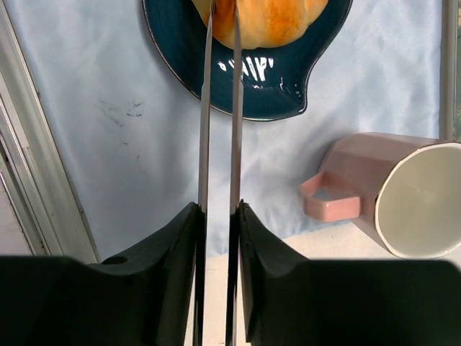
- If a cover slid in from the right edge of the image, would the pink mug @ (403, 194) be hidden after or before the bread @ (267, 18)?
a. before
b. after
- a
- When the pink mug @ (403, 194) is pulled away from the bread @ (267, 18), which side of the pink mug @ (403, 194) goes last, left or right?
a. right
b. left
- b
